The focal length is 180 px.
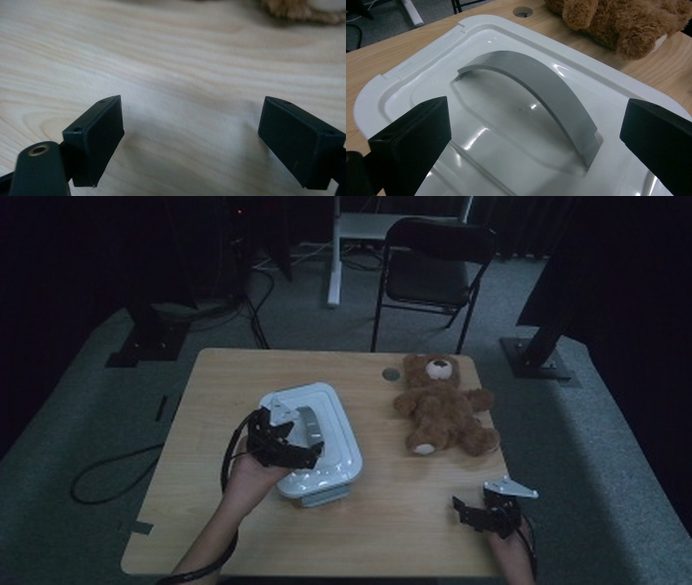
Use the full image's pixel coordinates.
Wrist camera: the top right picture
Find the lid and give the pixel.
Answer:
(481, 126)

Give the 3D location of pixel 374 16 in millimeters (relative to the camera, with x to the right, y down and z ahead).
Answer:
(-1217, -684, 1478)

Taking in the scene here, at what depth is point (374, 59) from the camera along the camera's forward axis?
35.0 cm

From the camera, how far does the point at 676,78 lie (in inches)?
12.81

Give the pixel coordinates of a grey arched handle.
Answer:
(542,89)

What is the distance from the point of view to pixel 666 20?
0.246 metres

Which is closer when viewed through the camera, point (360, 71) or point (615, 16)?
point (615, 16)

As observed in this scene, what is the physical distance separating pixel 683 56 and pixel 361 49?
0.659 meters

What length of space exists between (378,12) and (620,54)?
1947mm

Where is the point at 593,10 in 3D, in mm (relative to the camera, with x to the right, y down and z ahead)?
(124, -146, 295)

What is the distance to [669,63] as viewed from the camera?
34.5 cm

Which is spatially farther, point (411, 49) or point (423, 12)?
point (423, 12)

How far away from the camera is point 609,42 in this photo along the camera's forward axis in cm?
33.5

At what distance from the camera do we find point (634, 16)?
0.277m

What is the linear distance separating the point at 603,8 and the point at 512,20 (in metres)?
0.197

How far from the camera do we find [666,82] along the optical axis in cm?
32.0

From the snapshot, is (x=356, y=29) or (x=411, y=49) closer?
(x=411, y=49)

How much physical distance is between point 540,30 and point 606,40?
14.0 cm

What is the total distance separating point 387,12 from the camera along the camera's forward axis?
150.4 centimetres
